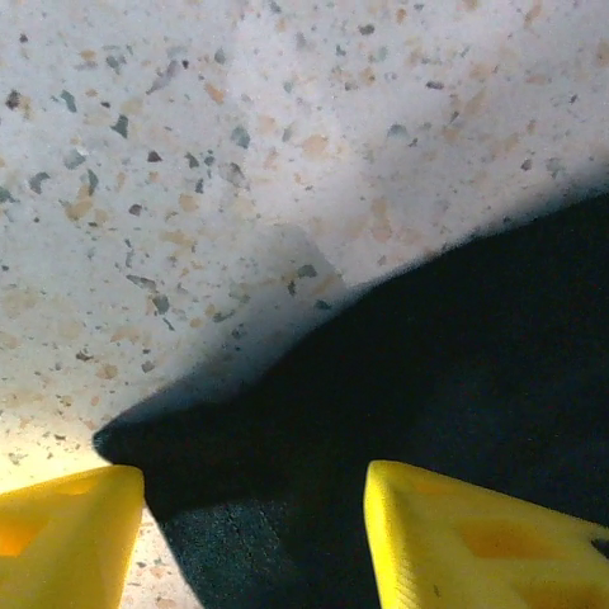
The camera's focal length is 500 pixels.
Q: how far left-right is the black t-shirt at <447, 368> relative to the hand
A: right 1.5 in
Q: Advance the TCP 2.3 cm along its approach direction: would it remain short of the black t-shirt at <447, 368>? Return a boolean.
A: false
